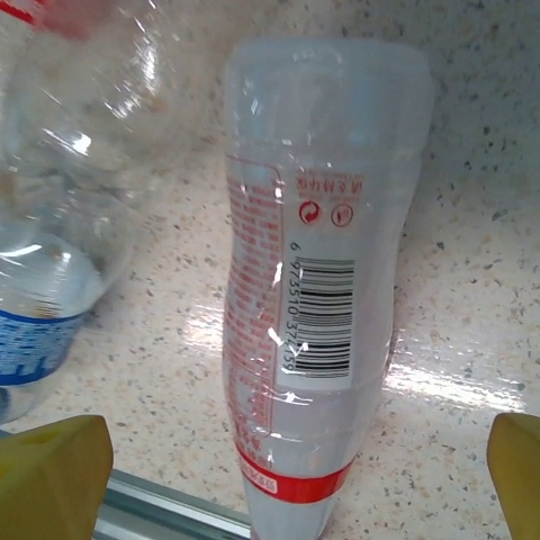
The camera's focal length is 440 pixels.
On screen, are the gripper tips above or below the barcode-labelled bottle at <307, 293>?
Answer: below
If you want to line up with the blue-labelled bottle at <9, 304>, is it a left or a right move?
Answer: left
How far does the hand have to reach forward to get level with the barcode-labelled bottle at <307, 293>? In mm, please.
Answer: approximately 35 mm
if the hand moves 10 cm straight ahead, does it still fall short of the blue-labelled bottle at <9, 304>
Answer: no
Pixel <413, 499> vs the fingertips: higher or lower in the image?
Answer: lower
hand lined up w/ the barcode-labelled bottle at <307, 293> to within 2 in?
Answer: yes
